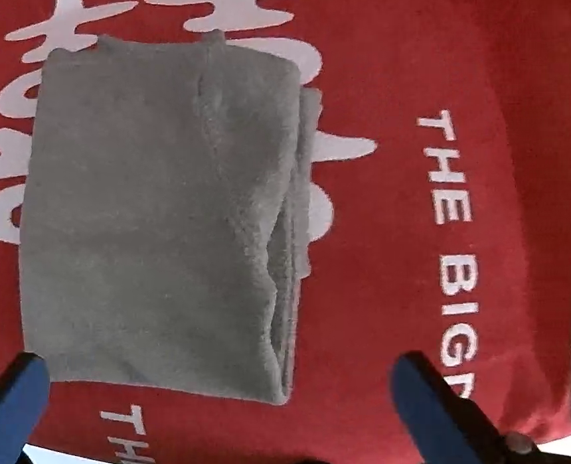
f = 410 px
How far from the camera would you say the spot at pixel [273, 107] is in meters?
0.265

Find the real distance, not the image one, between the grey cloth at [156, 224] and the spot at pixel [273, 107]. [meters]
0.110

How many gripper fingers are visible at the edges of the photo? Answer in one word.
Two

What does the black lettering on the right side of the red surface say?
The lettering there is white, not black, and it reads "THE BIG".

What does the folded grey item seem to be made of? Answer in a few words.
Soft, fuzzy fabric

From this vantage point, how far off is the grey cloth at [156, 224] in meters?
0.253

